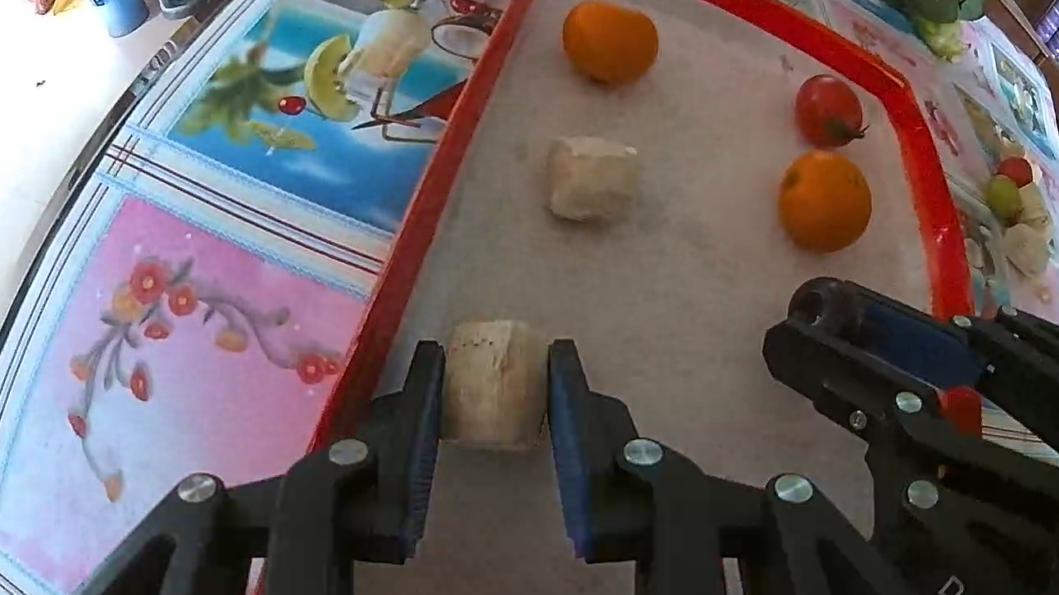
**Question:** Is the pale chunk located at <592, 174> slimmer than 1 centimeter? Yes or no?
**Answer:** No.

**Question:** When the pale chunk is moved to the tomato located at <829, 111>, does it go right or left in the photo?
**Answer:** right

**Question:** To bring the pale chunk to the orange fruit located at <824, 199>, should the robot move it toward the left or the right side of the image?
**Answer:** right

